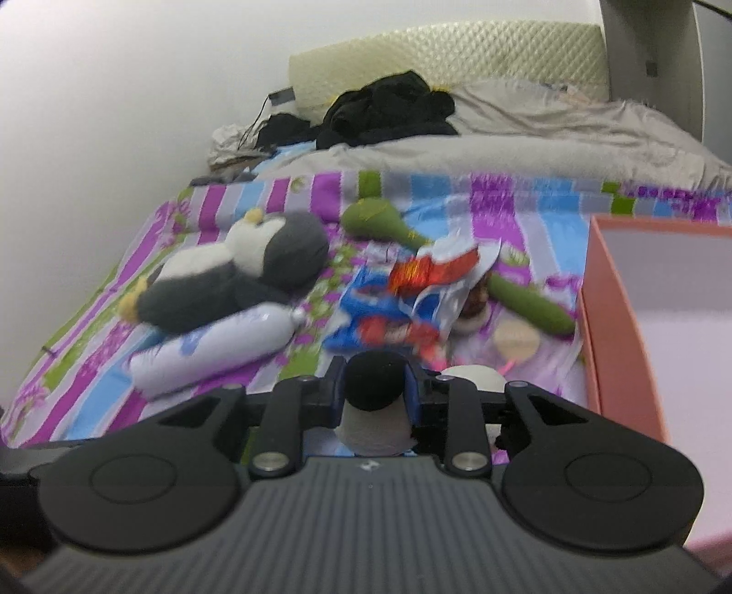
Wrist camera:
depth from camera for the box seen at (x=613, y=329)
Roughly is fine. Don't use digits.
twenty centimetres

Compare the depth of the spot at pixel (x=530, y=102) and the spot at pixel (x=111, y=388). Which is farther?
the spot at pixel (x=530, y=102)

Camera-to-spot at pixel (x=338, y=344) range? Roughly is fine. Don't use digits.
thirty-six centimetres

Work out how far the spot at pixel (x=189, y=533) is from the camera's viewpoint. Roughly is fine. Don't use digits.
three centimetres

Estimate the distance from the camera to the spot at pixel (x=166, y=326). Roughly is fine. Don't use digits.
thirty-nine centimetres

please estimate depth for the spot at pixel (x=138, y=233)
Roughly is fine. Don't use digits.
eighty-one centimetres

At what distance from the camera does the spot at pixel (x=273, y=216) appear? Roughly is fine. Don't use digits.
forty-eight centimetres

